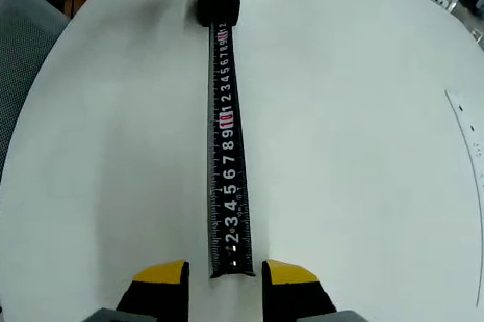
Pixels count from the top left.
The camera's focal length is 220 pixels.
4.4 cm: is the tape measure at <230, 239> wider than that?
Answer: no
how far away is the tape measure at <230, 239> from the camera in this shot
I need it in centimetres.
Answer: roughly 12.3 cm
